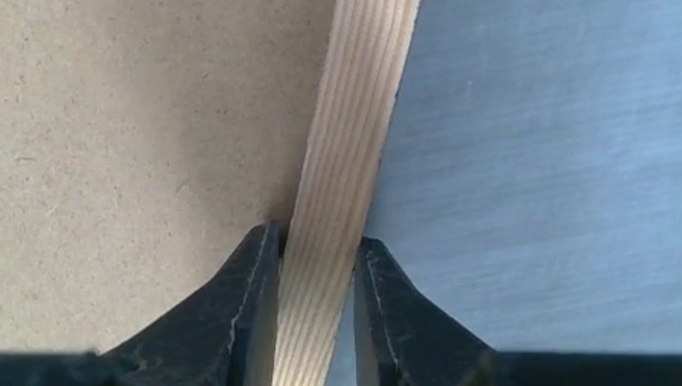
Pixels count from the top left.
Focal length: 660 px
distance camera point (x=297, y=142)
5.8 in

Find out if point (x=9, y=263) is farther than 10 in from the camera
no

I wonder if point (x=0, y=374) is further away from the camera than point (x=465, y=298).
no

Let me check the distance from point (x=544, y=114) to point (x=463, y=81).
0.8 in

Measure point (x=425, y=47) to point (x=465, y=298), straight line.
2.5 in

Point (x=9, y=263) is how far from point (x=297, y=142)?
3.1 in

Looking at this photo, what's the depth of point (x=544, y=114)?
5.8 in

